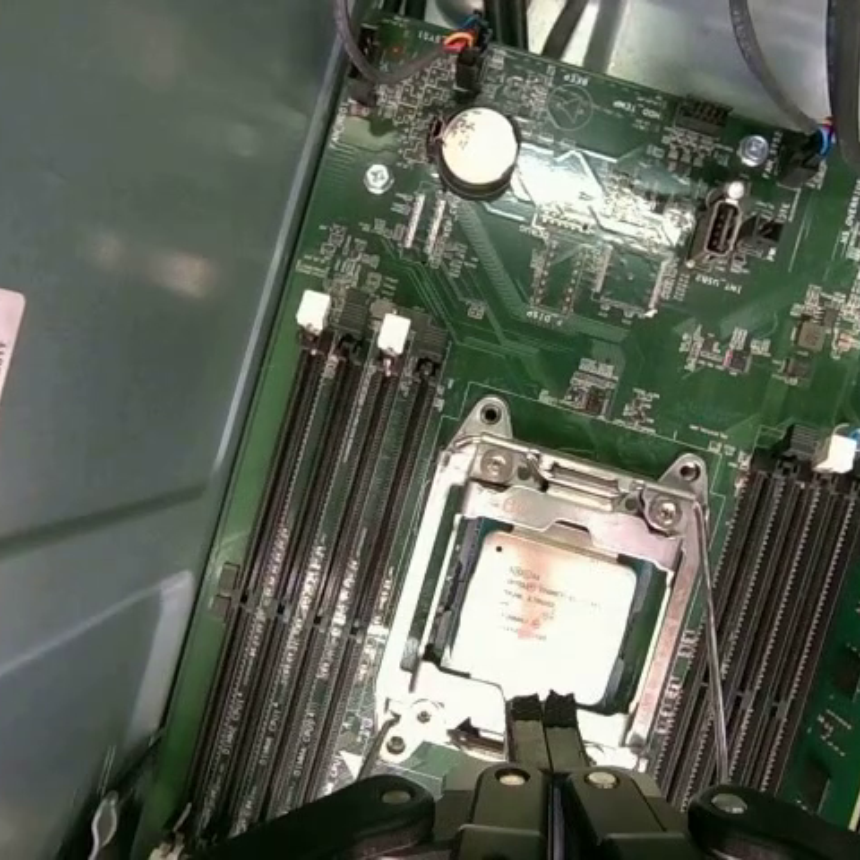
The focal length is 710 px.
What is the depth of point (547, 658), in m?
0.185
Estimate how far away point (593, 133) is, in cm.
18.9
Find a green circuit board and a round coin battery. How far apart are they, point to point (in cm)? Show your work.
Green circuit board: pixel (604, 287), depth: about 19.1 cm
Round coin battery: pixel (475, 149), depth: about 18.3 cm
Difference in the image plane: about 4.9 cm
Depth difference = 19.1 - 18.3 = 0.8 cm
Distance = sqrt(difference in the image plane^2 + depth difference^2) = sqrt(4.9^2 + 0.8^2) = 5.0 cm
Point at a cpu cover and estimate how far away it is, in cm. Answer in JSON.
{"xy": [663, 601], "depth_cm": 18.9}
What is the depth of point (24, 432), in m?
0.097
